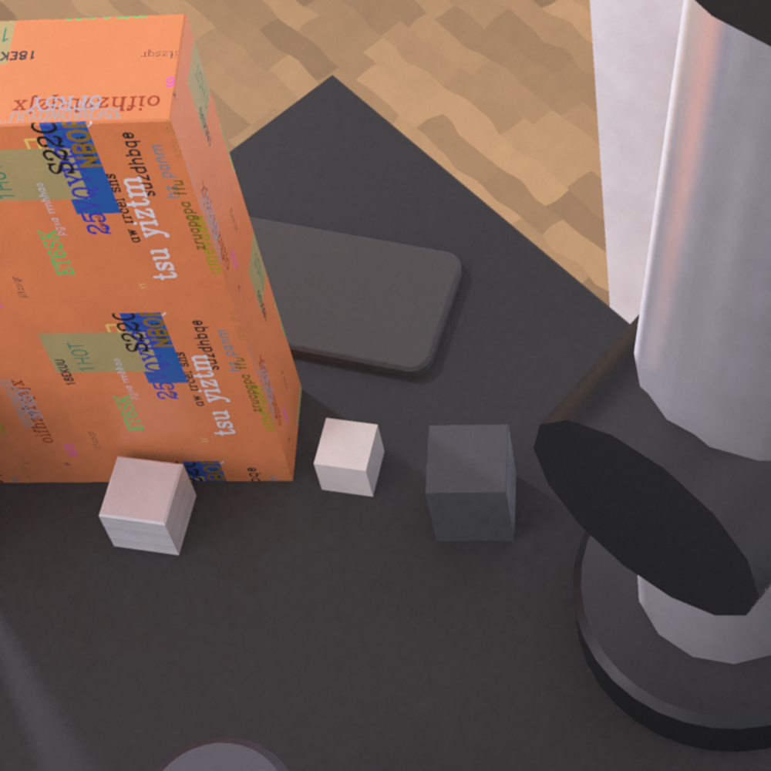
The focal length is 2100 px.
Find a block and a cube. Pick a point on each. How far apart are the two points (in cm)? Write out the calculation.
Block: pixel (349, 457), depth ≈ 102.1 cm
Cube: pixel (148, 505), depth ≈ 101.3 cm
Offset across the image ≈ 9.9 cm
Depth offset = 102.1 − 101.3 = 0.8 cm
Distance = √(offset across the image² + depth offset²) = √(9.9² + 0.8²) = 9.9 cm
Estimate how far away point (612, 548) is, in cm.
85.4
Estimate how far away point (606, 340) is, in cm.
106.8
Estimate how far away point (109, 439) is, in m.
1.024
